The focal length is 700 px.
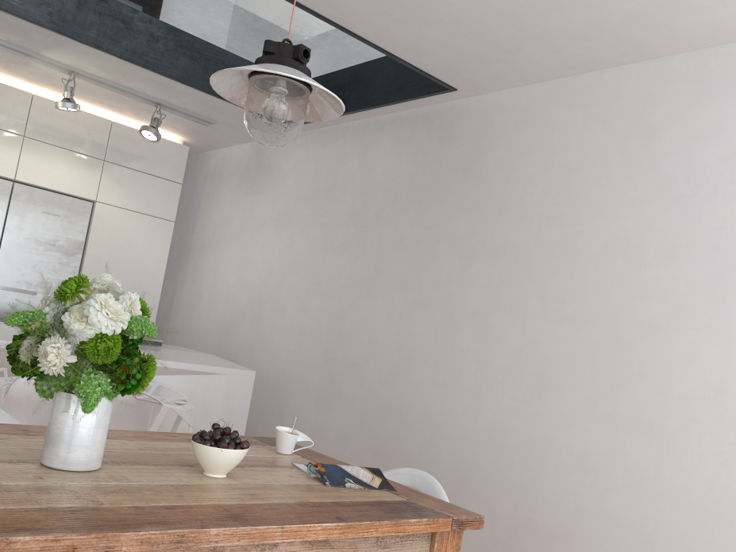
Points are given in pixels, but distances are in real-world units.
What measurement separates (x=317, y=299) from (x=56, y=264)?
2.01m

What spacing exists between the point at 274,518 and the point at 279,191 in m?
3.75

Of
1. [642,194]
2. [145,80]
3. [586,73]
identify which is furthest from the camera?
[145,80]

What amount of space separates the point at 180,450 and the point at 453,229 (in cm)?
207

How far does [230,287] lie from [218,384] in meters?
1.60

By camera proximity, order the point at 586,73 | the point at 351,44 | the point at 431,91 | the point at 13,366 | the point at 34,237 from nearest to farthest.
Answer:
the point at 13,366 → the point at 586,73 → the point at 431,91 → the point at 351,44 → the point at 34,237

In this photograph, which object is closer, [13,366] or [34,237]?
[13,366]

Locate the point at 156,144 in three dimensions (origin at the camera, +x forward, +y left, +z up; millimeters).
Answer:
(5473, 1641, 1024)

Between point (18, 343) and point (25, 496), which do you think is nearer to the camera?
point (25, 496)

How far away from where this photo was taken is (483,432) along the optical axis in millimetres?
3268

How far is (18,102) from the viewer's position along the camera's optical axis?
4.82m

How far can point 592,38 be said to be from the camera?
2.90 meters

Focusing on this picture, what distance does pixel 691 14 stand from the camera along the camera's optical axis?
2599 mm

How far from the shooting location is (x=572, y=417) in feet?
9.66

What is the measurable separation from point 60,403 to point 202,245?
14.0 feet

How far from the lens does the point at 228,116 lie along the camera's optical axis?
4855 millimetres

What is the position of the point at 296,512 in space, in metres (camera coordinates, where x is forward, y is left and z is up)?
(1.52, 0.16, -0.51)

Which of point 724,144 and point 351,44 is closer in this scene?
point 724,144

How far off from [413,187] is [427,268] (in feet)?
1.64

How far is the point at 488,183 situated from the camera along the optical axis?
139 inches

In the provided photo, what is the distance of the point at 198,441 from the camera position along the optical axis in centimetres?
172

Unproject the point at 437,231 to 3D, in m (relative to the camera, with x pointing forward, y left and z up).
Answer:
(3.75, -0.37, 0.24)

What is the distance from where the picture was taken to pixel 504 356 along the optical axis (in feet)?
10.7
